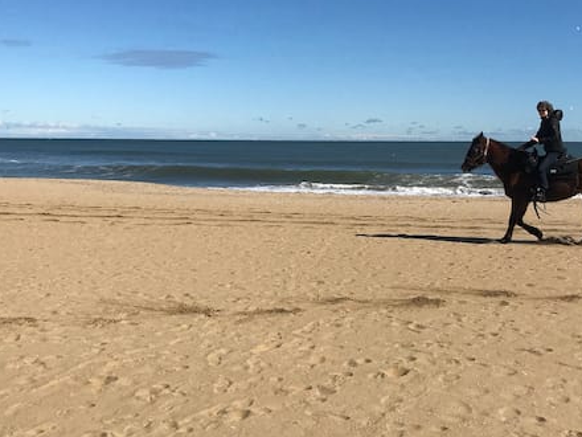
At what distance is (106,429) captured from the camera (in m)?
4.56

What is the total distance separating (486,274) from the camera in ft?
32.8

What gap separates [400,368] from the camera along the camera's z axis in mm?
5740

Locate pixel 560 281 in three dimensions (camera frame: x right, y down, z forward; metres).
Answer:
(4.19, 0.97, 9.44)

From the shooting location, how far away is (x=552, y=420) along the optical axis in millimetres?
4584

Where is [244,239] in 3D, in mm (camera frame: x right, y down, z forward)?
(-1072, 462, 13836)

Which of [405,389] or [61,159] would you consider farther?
[61,159]

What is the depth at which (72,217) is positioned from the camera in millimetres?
17318

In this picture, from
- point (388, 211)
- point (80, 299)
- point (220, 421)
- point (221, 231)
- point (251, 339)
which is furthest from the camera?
point (388, 211)

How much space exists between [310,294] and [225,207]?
12519 millimetres

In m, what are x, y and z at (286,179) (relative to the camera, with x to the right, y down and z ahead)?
(-0.31, -2.59, 39.91)

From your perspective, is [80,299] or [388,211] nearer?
[80,299]

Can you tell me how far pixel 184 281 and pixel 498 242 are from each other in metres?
7.13

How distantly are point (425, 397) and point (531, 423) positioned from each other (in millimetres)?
846

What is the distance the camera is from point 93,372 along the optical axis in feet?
18.7

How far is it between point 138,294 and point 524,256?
7.25 meters

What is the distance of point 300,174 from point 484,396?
38.2 m

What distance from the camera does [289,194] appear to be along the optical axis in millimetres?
27463

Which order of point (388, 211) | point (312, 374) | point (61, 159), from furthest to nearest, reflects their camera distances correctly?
point (61, 159)
point (388, 211)
point (312, 374)

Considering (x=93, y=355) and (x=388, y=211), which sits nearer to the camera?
(x=93, y=355)

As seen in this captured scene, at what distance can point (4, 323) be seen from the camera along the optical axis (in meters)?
7.23

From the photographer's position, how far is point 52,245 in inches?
497

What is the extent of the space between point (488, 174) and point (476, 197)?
17.6 metres
